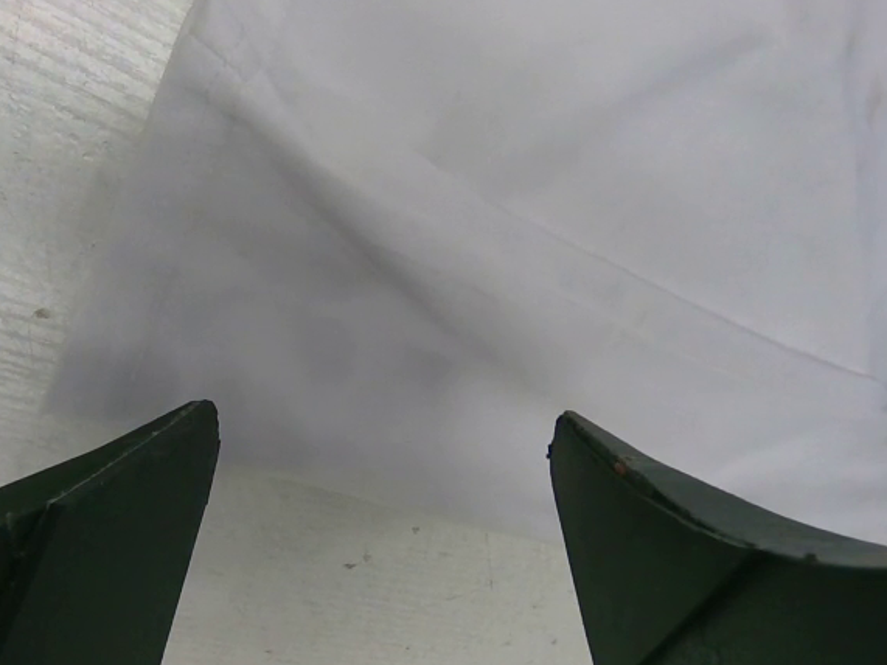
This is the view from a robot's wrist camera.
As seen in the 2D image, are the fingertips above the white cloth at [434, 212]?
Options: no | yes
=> no
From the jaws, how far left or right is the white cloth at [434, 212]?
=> Right 0.014 meters.
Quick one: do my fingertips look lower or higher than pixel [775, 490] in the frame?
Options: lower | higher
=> higher
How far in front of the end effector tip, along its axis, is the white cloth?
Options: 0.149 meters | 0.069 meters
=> 0.069 meters
